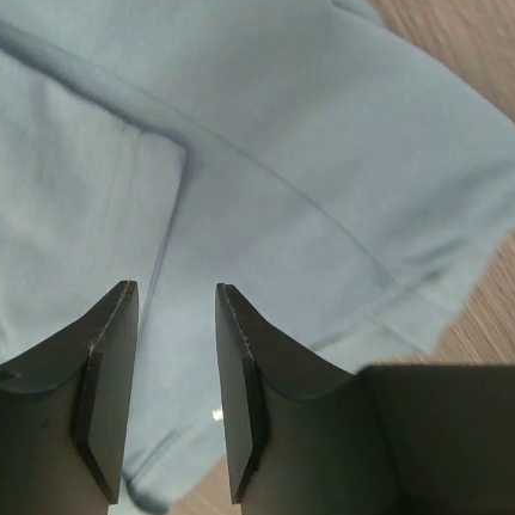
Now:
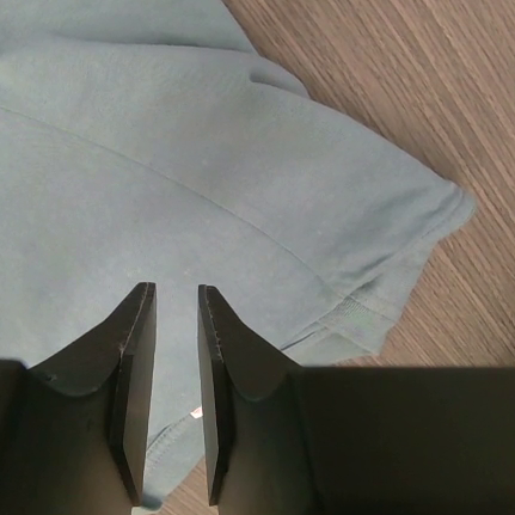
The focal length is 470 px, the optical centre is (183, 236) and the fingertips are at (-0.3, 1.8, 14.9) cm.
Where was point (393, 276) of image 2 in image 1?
[463, 265]
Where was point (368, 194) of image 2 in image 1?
[450, 163]
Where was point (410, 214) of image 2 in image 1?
[499, 190]
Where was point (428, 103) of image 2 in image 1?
out of view
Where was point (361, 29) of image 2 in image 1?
out of view
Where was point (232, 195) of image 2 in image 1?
[285, 156]
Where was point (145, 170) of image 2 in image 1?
[181, 118]
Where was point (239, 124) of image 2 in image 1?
[308, 63]
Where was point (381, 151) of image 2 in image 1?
[475, 110]
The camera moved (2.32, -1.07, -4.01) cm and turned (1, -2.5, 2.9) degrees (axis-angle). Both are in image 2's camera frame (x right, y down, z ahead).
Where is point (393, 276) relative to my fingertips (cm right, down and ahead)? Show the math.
Same point in image 1: (463, 265)
Lens distortion: small
With the camera's turn undone = (463, 265) rotated by (-1, 2.5, -2.9) degrees = (493, 259)
Parallax in x = 493 - 393 = 100 px
Pixels from centre = 493 - 183 = 310 px
Depth = (focal length × move right - pixels from centre × move ahead) / parallax = (470 × 2.32 - 310 × (-4.01)) / 100 = (1090.4 - (-1243.1)) / 100 = 2333.5 / 100 = 23.3 cm
Right of the camera = (x - centre x) × depth / focal length = (393 - 183) × 23.3 / 470 = 10.4 cm
Down from the camera = (y - centre y) × depth / focal length = (276 - 236) × 23.3 / 470 = 2.0 cm
From the fingertips = (right, down, depth) - fingertips = (10.4, 2.0, 23.3) - (-0.3, 1.8, 14.9) = (10.7, 0.2, 8.4) cm
Is that point where the fingertips would close? no
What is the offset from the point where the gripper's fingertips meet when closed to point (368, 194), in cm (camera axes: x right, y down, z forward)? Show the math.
Same point in image 1: (450, 163)
Lens distortion: small
With the camera's turn undone = (450, 163) rotated by (-1, 2.5, -2.9) degrees = (473, 155)
Parallax in x = 473 - 368 = 105 px
Pixels from centre = 473 - 183 = 290 px
Depth = (focal length × move right - pixels from centre × move ahead) / parallax = (470 × 2.32 - 290 × (-4.01)) / 105 = (1090.4 - (-1162.9)) / 105 = 2253.3 / 105 = 21.5 cm
Right of the camera = (x - centre x) × depth / focal length = (368 - 183) × 21.5 / 470 = 8.5 cm
Down from the camera = (y - centre y) × depth / focal length = (194 - 236) × 21.5 / 470 = -1.9 cm
From the fingertips = (right, down, depth) - fingertips = (8.5, -1.9, 21.5) - (-0.3, 1.8, 14.9) = (8.8, -3.7, 6.6) cm
Is that point where the fingertips would close? no
